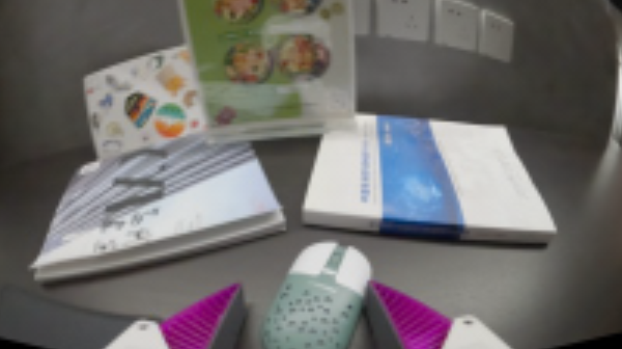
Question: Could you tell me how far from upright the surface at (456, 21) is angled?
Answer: 0°.

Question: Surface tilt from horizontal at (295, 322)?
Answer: 18°.

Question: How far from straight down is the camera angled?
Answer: 55°.

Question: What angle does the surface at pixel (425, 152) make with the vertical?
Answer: 88°.

